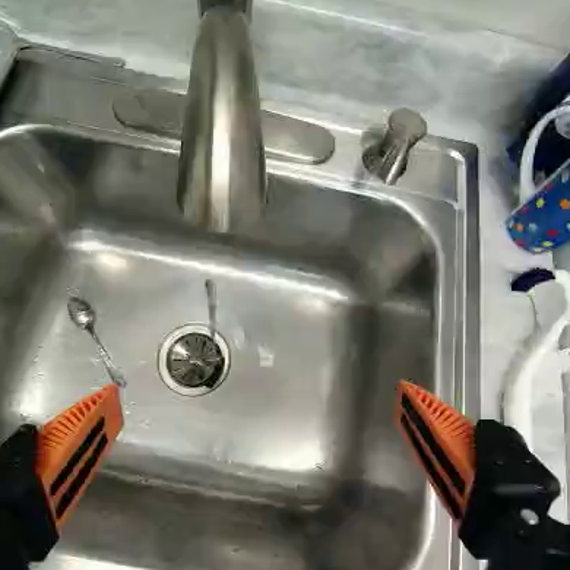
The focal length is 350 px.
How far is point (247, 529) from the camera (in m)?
0.403
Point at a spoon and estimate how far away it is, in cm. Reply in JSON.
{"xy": [91, 336], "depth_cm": 54.6}
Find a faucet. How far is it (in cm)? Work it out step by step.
Position in the image: (221, 120)
Opposite edges: (187, 89), (257, 89)
Size in pixels = 257 − 187 = 70 px
Physical size ≈ 3.7 cm
Distance = focal length × physical size ÷ size in pixels = 350 × 3.7 ÷ 70 = 18.5 cm
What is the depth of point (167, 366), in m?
0.546
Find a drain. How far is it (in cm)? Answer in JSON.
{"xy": [196, 361], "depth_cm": 55.1}
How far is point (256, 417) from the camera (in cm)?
53.2
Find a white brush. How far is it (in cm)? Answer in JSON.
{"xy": [541, 339], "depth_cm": 35.5}
